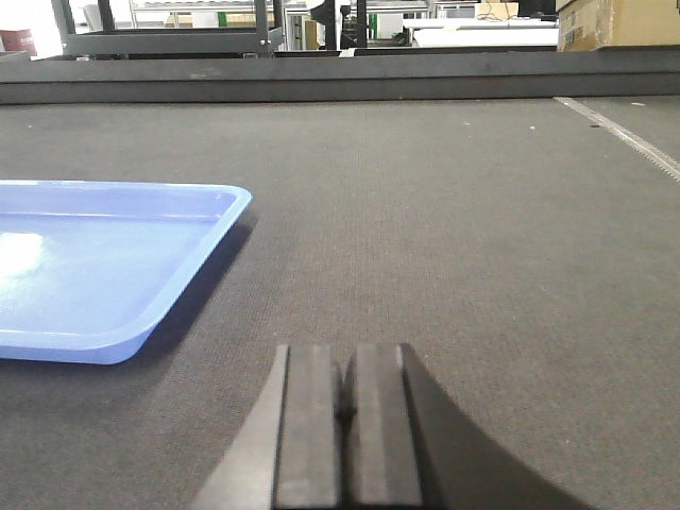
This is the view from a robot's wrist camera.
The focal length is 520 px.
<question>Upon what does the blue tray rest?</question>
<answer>On a dark, flat surface.</answer>
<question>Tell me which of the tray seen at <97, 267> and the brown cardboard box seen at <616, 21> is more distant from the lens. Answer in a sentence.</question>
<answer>The farther one is the brown cardboard box.</answer>
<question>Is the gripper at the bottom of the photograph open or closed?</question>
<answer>The gripper appears to be closed.</answer>
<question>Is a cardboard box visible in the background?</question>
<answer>Yes, a cardboard box is visible in the background.</answer>
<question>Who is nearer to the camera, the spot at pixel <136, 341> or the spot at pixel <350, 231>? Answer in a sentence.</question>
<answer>The spot at pixel <136, 341> is closest.</answer>
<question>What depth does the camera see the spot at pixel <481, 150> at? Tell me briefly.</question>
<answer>Somewhere near 69.9 centimeters.</answer>
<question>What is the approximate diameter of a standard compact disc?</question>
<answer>A standard compact disc is approximately 12 centimetres in diameter.</answer>
